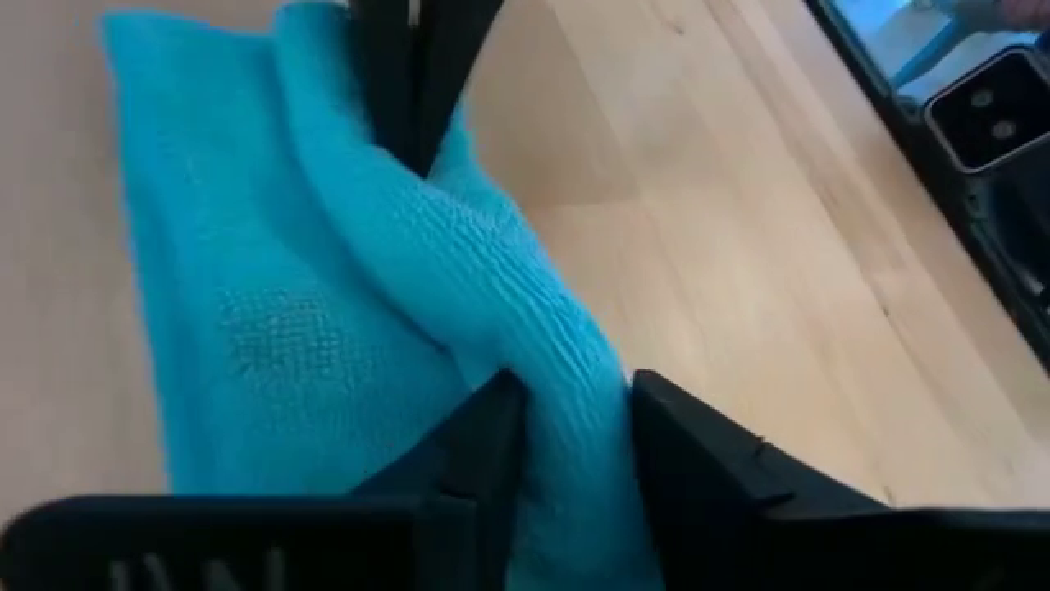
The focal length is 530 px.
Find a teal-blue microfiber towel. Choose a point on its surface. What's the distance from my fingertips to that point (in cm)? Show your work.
Where the fingertips would meet: pixel (579, 393), depth ≈ 11.0 cm
Teal-blue microfiber towel: pixel (351, 284), depth ≈ 11.8 cm
Forward = object depth − fingertip depth = 11.8 − 11.0 = 0.8 cm
Right of the fingertips ≈ -5.0 cm
Down from the fingertips ≈ -2.3 cm
Straight-line distance = √(forward² + right² + down²) = √(0.8² + (-5.0)² + (-2.3)²) = 5.6 cm
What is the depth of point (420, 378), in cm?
11.4
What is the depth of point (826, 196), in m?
0.227
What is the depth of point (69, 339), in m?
0.099
